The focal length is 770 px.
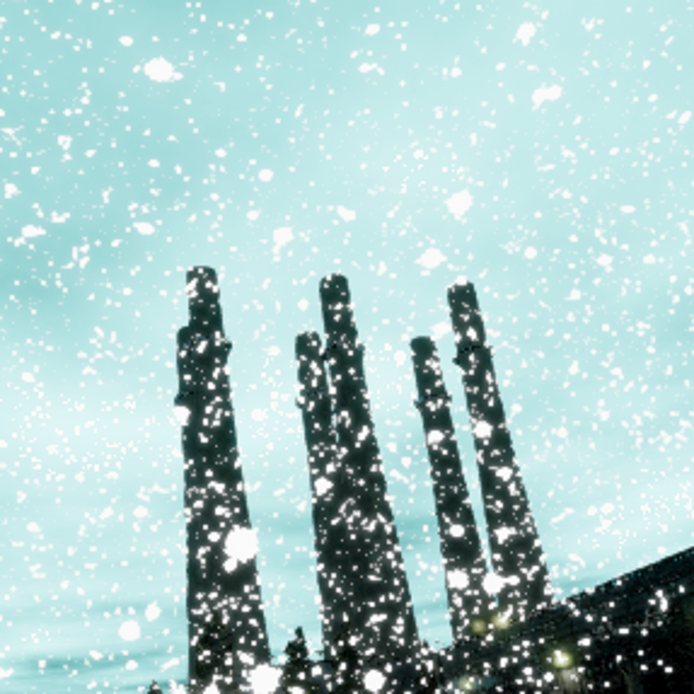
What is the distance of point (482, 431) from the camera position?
27.6ft

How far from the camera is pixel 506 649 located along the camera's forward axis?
36.9 meters

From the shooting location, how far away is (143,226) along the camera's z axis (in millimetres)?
3716

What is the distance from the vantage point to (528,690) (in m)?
34.5

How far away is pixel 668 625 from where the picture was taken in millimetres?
26801

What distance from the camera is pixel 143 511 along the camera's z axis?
32.0 ft
